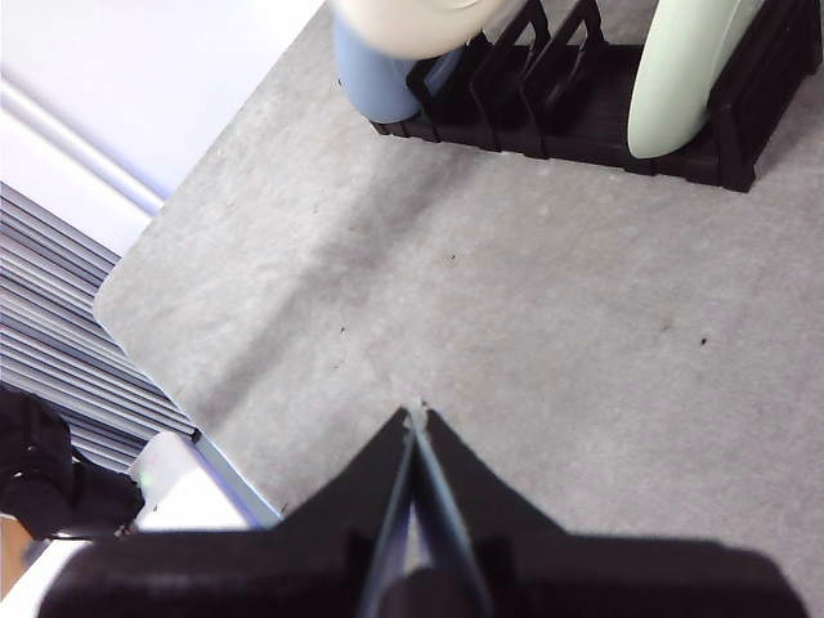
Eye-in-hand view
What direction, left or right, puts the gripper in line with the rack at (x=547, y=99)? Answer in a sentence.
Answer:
Relative to the end effector, the rack at (x=547, y=99) falls on the right.
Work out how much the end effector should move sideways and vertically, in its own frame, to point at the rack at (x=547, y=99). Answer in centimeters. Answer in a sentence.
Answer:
In the end effector's frame, pointing the fingers straight at the rack at (x=547, y=99) calls for a shift of 10.5 cm to the right and 5.8 cm up.
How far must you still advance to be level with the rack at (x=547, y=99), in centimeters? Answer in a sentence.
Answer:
Only counting the approach direction, the rack at (x=547, y=99) is forward of the fingertip plane by 39.4 cm.
